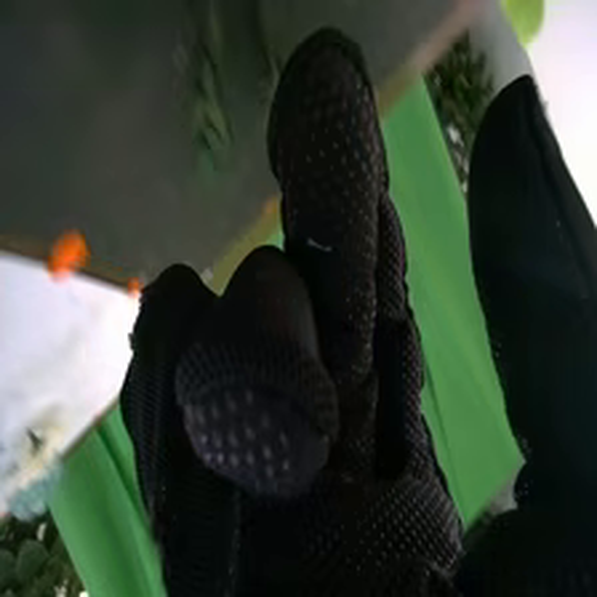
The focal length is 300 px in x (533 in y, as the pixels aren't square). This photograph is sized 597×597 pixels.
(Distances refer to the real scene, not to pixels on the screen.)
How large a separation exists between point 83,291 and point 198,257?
136mm

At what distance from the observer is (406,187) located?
4.559ft

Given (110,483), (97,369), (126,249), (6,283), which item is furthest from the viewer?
(110,483)

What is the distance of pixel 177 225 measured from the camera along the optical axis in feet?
0.790

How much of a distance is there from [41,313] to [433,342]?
4.774 feet

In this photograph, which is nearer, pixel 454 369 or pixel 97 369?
pixel 97 369

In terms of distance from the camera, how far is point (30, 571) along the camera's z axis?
88.68 inches

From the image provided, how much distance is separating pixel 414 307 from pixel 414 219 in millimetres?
229

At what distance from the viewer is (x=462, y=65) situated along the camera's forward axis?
3.037 metres

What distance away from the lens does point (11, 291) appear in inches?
5.74

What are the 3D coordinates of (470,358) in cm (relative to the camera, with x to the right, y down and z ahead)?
(79.9, 16.5, 141.6)

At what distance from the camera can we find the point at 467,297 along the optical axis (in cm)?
141.0

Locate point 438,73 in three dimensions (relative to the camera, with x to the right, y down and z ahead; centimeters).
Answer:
(140.7, -128.9, 307.1)

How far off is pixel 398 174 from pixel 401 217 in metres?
0.112

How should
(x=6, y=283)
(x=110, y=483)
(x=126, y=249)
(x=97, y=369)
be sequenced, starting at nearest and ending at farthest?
1. (x=6, y=283)
2. (x=126, y=249)
3. (x=97, y=369)
4. (x=110, y=483)

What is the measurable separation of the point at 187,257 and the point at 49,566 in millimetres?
2953

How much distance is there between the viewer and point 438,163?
55.94 inches

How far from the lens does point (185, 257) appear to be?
29.3 centimetres

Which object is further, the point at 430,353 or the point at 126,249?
the point at 430,353

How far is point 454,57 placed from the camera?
3.052 meters

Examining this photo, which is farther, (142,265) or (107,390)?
(107,390)

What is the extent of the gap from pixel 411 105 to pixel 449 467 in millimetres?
978

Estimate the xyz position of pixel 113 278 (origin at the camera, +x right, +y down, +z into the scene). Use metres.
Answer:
(-0.136, -0.007, 0.216)
